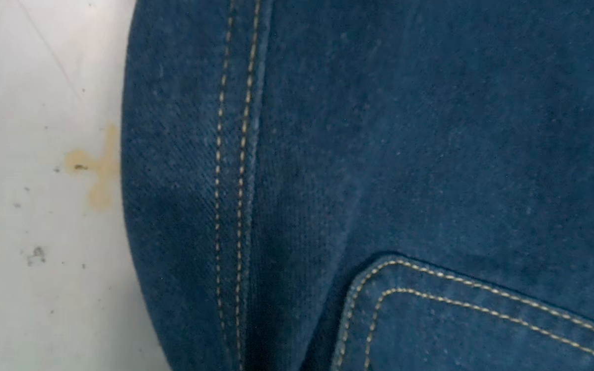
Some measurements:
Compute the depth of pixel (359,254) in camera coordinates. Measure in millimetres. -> 98mm
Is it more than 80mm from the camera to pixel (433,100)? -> Yep
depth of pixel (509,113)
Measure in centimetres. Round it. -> 12cm
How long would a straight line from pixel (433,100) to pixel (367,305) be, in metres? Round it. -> 0.06m
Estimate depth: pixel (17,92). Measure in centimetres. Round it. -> 9cm
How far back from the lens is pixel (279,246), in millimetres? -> 90mm
